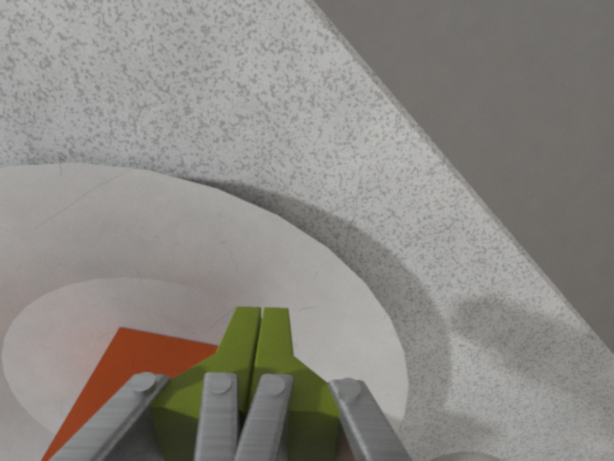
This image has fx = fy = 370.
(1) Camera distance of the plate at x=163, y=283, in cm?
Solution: Roughly 14.5 cm
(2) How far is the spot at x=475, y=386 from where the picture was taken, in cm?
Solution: Roughly 18.6 cm
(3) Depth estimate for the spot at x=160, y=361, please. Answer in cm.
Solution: Roughly 14.8 cm
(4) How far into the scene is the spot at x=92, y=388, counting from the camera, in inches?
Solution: Roughly 5.1 in
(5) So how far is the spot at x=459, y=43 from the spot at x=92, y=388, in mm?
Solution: Roughly 770 mm
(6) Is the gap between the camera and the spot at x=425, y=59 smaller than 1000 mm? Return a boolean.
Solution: True
